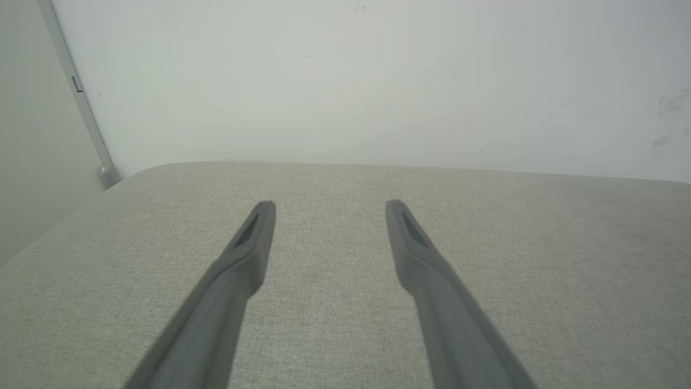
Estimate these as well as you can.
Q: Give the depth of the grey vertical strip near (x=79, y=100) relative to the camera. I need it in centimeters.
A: 64
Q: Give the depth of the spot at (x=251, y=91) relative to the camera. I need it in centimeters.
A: 64
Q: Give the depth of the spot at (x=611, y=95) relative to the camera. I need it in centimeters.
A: 60
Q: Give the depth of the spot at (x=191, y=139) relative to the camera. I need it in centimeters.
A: 71
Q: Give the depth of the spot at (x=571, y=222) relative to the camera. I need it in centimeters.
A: 34
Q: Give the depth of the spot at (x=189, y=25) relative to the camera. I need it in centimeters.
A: 57
